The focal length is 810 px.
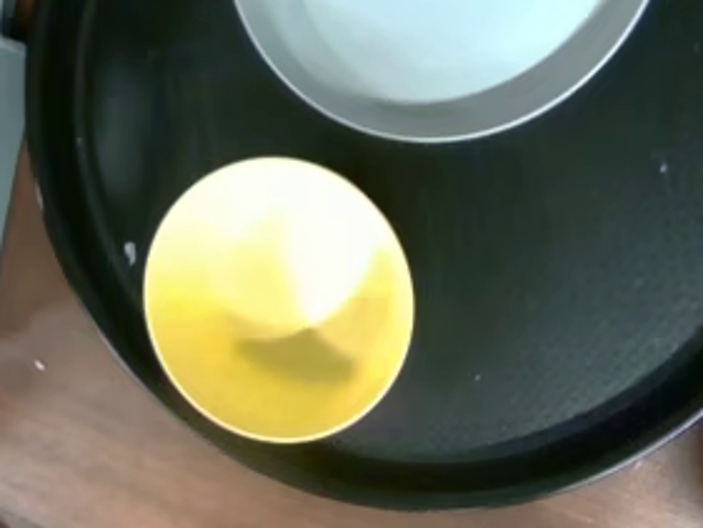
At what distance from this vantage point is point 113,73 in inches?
15.83

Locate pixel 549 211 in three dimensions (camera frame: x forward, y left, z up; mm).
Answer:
(355, -86, 23)

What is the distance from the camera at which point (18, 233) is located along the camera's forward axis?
0.432 metres

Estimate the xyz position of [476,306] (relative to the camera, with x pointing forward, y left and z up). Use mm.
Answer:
(369, -56, -19)

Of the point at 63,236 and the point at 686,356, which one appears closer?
the point at 686,356

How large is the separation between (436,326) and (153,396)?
5.69 inches

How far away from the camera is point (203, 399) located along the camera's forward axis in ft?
1.155

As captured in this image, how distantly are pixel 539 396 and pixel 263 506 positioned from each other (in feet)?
0.494

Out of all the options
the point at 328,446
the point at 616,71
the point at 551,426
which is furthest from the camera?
the point at 328,446

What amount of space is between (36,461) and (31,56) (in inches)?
8.62

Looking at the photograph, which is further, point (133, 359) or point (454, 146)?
point (133, 359)

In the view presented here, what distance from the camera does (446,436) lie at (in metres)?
0.381

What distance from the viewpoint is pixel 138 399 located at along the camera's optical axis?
426mm

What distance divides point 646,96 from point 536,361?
12.4 cm

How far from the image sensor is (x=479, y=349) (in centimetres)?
37.2

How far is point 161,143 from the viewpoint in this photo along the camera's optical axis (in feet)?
1.313

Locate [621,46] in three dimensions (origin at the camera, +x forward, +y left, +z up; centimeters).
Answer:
(33.7, -11.3, 9.1)

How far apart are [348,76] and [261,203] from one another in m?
0.071

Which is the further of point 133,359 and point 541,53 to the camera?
point 133,359

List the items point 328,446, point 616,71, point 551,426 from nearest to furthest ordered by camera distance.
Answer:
point 616,71
point 551,426
point 328,446

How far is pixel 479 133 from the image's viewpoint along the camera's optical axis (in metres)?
0.347

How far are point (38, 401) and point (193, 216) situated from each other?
16.7 cm

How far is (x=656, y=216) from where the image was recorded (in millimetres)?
343
